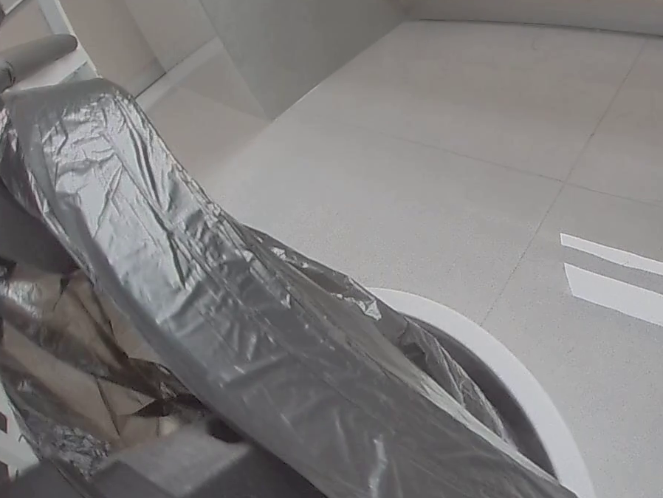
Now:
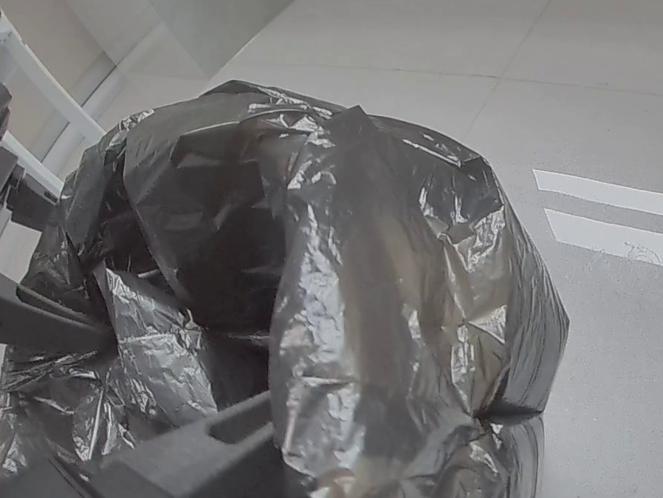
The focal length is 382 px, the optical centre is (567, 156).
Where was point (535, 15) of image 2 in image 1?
[596, 119]
